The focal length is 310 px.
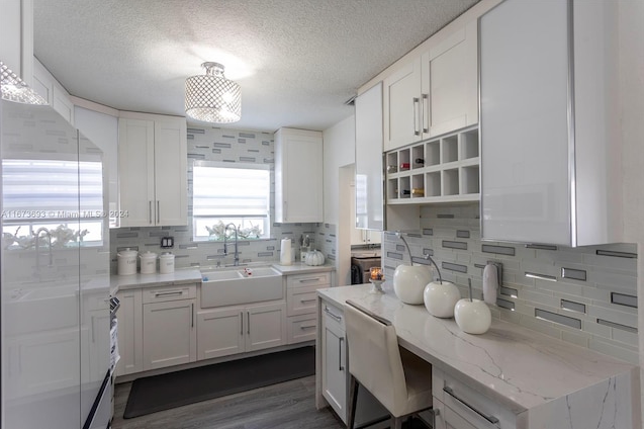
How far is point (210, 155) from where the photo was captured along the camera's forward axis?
3608mm

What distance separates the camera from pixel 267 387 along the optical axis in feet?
8.69

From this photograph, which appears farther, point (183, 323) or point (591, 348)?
point (183, 323)

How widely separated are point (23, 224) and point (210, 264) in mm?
3075

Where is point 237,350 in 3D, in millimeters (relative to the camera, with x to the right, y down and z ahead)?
(-851, 1364, 3084)

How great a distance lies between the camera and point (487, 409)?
108 centimetres

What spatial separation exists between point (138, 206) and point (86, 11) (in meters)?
1.89

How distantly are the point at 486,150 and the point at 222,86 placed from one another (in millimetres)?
1616

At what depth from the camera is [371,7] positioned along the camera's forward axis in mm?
1542

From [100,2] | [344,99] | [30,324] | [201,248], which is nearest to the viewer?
[30,324]

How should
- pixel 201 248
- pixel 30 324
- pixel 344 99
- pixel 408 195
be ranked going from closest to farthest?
pixel 30 324 → pixel 408 195 → pixel 344 99 → pixel 201 248

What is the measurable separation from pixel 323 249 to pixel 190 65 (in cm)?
247

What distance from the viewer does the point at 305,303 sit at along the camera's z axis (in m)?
3.41

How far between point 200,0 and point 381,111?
128cm

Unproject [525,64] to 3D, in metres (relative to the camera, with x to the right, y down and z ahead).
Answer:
(0.80, -0.59, 1.21)

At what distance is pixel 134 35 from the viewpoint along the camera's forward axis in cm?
175

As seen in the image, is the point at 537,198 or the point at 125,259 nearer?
the point at 537,198

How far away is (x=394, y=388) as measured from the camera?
1.47 metres

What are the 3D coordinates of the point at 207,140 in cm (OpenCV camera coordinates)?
(-134, -87, 360)

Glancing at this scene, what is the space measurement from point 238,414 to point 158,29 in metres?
2.59

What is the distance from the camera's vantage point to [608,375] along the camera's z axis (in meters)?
1.10

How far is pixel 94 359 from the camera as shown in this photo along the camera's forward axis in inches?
45.6

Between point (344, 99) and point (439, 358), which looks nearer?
point (439, 358)
